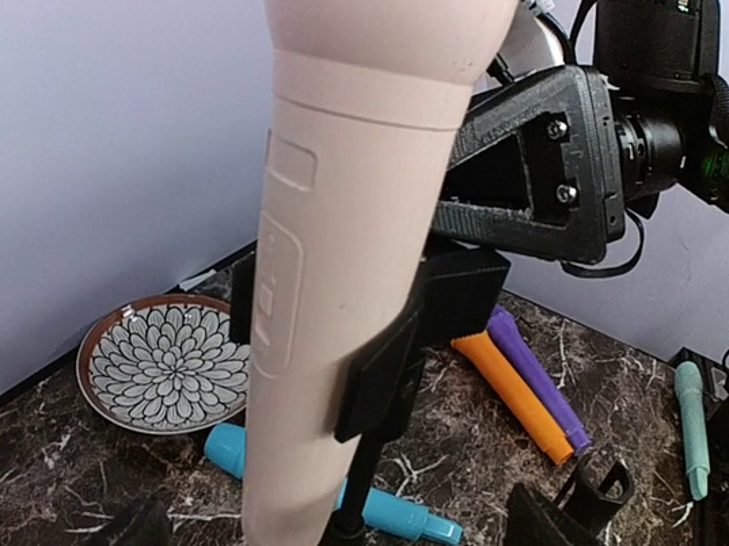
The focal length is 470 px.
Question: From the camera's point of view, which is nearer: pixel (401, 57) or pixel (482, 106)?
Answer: pixel (401, 57)

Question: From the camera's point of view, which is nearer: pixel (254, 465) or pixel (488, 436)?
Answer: pixel (254, 465)

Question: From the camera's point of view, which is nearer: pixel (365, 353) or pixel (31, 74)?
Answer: pixel (365, 353)

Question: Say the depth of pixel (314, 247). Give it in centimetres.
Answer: 8.3

